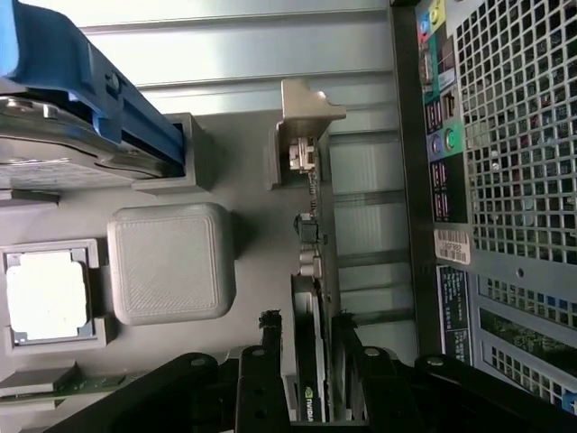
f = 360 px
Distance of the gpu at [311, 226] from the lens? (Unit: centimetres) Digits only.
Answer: 15.3
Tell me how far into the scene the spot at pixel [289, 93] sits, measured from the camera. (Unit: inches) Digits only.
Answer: 4.1
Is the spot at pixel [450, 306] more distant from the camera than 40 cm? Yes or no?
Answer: No.
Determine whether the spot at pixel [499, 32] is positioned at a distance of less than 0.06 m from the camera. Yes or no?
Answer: No.
